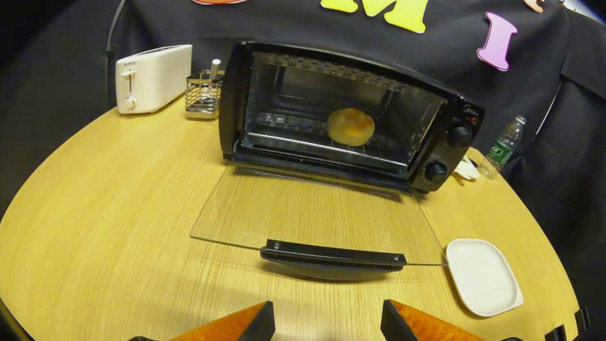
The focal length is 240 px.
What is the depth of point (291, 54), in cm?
19.6
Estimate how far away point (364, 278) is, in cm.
21.9
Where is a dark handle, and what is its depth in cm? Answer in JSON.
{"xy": [333, 257], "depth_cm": 19.7}
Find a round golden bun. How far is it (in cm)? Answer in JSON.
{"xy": [350, 126], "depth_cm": 29.1}
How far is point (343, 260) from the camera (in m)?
0.200
